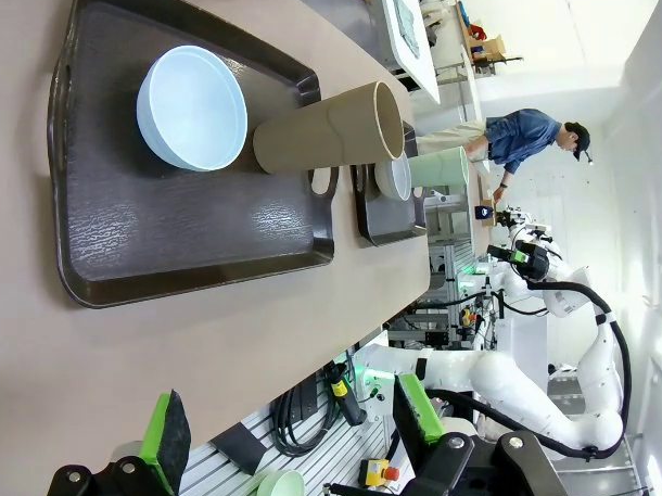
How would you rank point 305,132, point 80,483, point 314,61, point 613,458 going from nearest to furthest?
point 80,483 < point 305,132 < point 314,61 < point 613,458

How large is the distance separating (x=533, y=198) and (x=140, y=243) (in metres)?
5.505

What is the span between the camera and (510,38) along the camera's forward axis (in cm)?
424.7

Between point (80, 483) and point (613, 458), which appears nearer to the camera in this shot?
point (80, 483)

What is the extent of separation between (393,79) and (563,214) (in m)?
4.712

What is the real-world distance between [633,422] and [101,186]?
521.9 centimetres

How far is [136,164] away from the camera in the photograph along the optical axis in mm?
307

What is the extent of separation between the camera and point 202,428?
0.350 m

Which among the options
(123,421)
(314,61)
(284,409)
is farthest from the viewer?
(284,409)

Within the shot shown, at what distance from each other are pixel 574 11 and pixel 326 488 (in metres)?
5.717

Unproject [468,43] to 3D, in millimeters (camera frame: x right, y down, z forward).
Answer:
(1568, -2321, 3888)

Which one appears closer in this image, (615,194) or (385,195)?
(385,195)

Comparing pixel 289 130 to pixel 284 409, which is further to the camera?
pixel 284 409

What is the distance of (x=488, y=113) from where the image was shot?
3.923 metres

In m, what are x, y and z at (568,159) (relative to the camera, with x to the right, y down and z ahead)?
(3.151, -1.193, 4.497)

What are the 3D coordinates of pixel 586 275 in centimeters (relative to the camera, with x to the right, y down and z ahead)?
(68.3, 6.8, 89.8)

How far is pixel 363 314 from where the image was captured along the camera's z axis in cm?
70.2

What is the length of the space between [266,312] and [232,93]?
249mm

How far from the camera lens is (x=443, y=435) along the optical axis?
9.9 centimetres

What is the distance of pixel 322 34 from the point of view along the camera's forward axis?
64.4 centimetres

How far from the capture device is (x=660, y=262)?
290.3 centimetres

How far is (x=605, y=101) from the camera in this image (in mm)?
3369

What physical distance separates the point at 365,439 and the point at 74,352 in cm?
93.6
